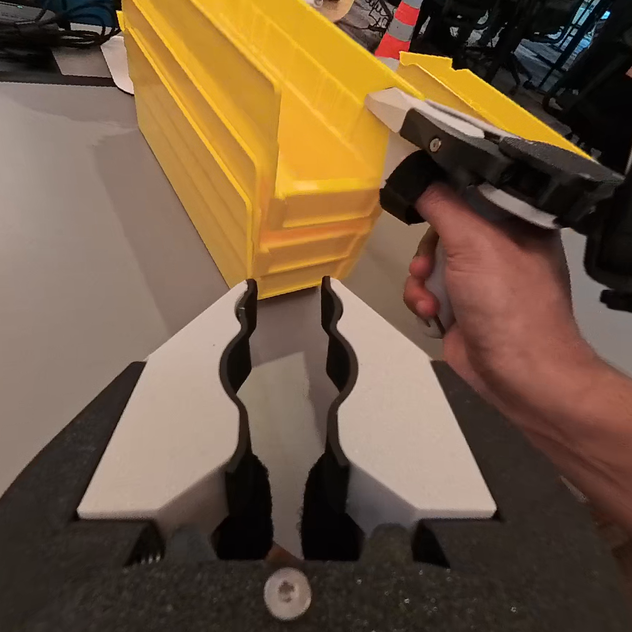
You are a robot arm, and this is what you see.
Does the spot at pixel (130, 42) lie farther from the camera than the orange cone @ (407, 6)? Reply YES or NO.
NO.

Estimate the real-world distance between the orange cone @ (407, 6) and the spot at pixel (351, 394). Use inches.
85.9 inches.

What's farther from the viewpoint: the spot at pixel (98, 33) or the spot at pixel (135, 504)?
The spot at pixel (98, 33).

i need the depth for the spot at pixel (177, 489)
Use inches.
2.5 inches.

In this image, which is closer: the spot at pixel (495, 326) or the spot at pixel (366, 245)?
The spot at pixel (495, 326).

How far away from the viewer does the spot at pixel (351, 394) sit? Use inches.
3.4 inches.

